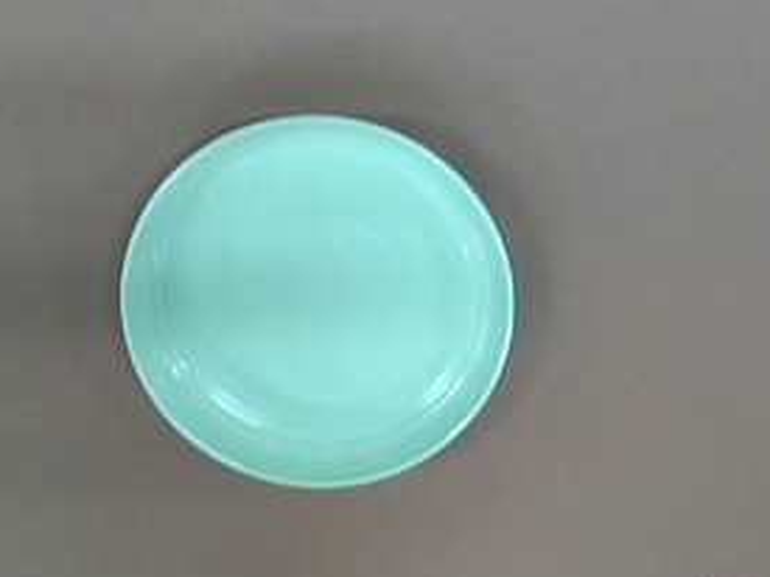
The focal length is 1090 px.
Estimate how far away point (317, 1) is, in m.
0.534
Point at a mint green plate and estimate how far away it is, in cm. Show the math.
Position in the image: (317, 278)
Opposite edges: (121, 301), (513, 301)
Size in the image = 513 - 121 = 392 px
Physical size ≈ 19.7 cm
Depth = focal length * physical size / size in the image = 1090 * 19.7 / 392 = 54.8 cm
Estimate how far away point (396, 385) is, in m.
0.579
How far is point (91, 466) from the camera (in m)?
0.594
